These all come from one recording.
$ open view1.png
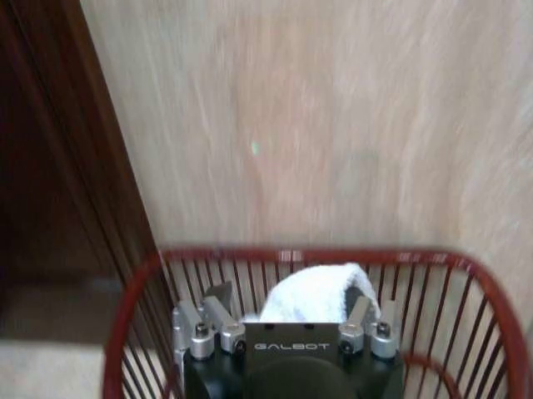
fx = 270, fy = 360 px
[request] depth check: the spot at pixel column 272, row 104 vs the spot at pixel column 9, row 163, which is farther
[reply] The spot at pixel column 9, row 163
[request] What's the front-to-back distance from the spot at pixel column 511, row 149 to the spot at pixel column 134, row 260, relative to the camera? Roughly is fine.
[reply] ~94 mm
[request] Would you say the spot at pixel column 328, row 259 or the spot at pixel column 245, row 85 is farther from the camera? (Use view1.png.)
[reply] The spot at pixel column 328, row 259
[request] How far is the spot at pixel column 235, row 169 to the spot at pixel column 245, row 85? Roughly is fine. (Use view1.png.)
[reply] ~69 mm
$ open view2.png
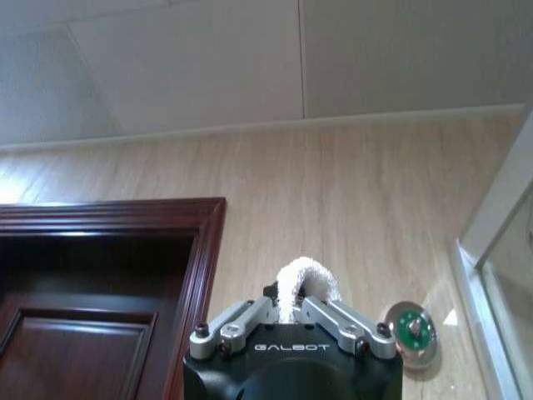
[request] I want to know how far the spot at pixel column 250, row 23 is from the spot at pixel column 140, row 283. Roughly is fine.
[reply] ~591 mm
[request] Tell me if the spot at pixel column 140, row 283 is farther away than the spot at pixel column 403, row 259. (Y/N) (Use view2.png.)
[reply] Y
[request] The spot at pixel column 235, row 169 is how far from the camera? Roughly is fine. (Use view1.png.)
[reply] ~292 mm
